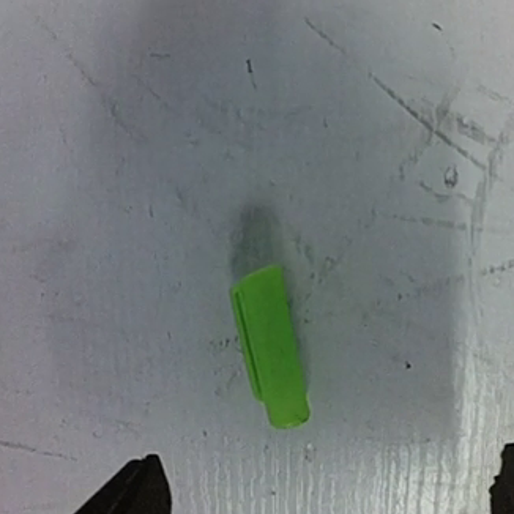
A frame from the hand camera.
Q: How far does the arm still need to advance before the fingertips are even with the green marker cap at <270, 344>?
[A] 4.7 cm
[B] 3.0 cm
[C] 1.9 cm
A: [A]
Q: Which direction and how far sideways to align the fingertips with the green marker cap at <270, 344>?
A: left: 1.7 cm
